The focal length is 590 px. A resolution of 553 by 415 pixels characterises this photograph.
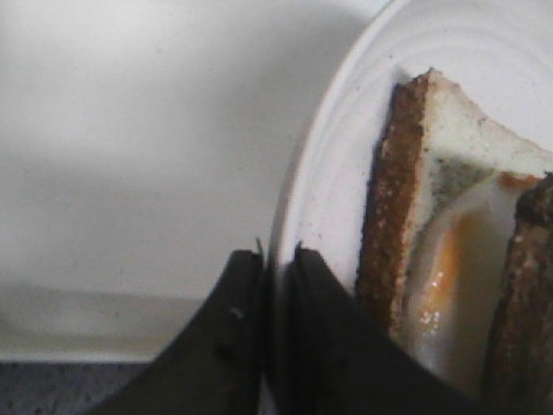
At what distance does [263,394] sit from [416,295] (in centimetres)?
5.2

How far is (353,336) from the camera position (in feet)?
0.286

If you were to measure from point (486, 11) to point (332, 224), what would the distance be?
85 millimetres

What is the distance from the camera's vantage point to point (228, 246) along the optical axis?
0.779 feet

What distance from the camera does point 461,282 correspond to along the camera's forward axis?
0.147 meters

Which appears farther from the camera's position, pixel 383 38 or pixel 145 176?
pixel 145 176

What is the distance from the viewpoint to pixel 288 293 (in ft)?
0.380

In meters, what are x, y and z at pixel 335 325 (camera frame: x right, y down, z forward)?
(0.009, 0.018, 0.090)

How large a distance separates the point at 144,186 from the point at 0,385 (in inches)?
3.04

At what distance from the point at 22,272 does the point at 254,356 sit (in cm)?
11.4

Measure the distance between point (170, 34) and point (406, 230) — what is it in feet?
0.429

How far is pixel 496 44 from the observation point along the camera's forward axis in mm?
189

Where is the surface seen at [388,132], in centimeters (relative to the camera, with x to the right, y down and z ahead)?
(3.2, -2.1, 16.7)

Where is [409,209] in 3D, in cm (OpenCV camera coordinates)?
(3.4, 0.0, 15.3)

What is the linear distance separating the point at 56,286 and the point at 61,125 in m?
0.053

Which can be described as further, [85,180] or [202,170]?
[202,170]

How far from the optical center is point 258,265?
11.9 centimetres

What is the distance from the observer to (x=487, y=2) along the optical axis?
0.176 meters

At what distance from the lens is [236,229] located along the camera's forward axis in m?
0.241

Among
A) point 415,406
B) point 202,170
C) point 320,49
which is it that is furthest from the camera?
point 320,49

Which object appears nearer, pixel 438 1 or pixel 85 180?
pixel 438 1

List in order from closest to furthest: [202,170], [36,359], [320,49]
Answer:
1. [36,359]
2. [202,170]
3. [320,49]

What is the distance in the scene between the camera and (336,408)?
0.230ft
